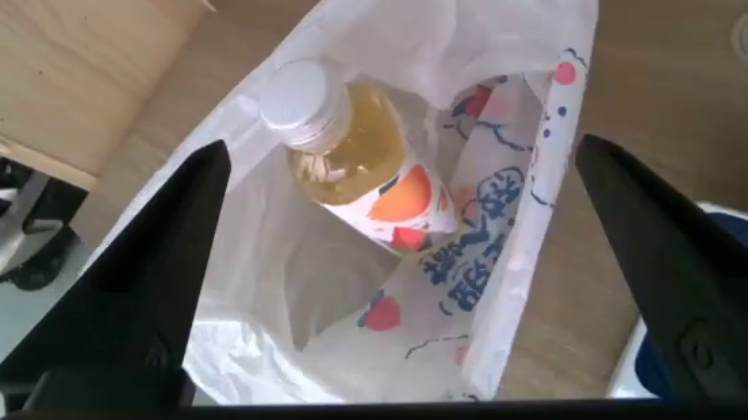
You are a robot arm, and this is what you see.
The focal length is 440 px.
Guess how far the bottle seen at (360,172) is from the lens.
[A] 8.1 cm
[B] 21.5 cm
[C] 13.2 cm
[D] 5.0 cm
B
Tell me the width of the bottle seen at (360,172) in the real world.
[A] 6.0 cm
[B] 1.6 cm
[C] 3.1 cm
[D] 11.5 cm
A
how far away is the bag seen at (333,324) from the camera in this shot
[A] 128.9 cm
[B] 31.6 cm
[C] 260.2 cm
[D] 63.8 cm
B
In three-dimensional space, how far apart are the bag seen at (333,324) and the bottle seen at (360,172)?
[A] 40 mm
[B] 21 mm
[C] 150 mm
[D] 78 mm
C
